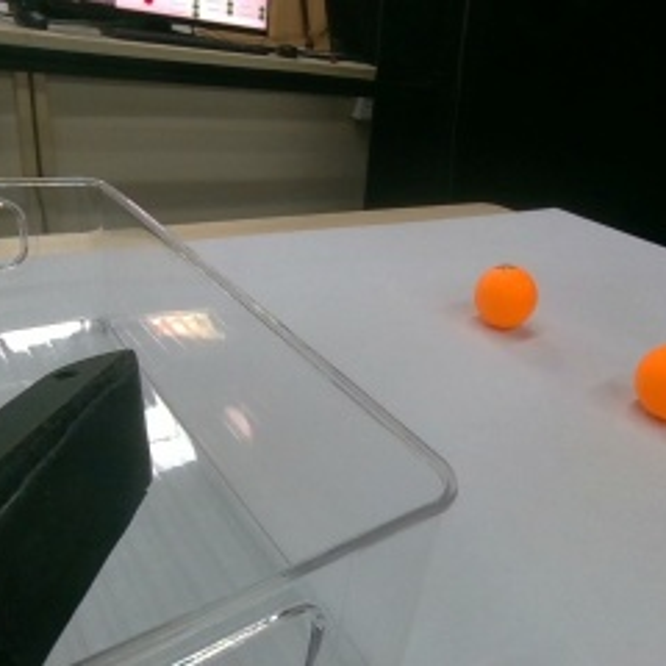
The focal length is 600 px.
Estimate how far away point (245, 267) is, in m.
0.427
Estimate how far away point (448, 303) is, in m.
0.417
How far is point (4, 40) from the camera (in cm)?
114.3
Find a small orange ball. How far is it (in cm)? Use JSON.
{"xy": [503, 292], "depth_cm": 37.3}
